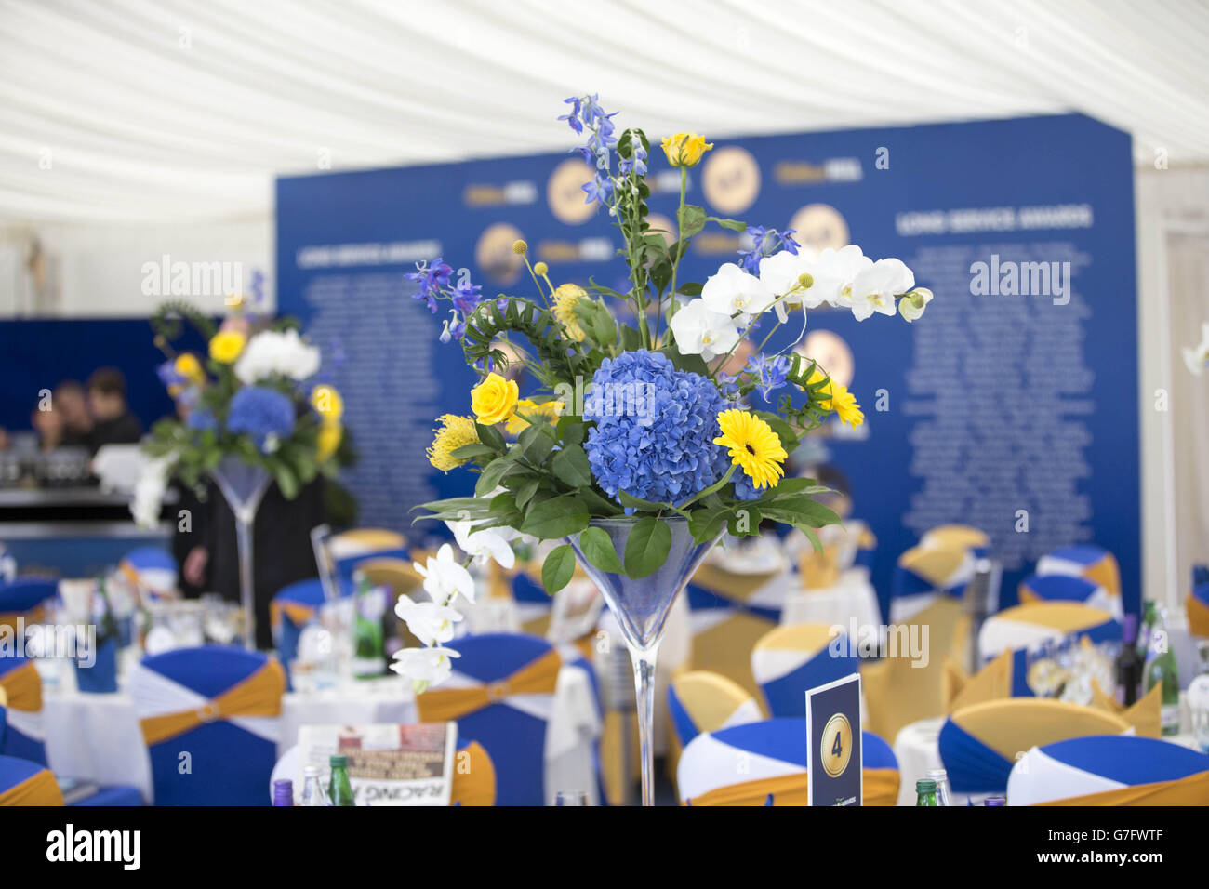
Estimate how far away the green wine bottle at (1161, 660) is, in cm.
273.6
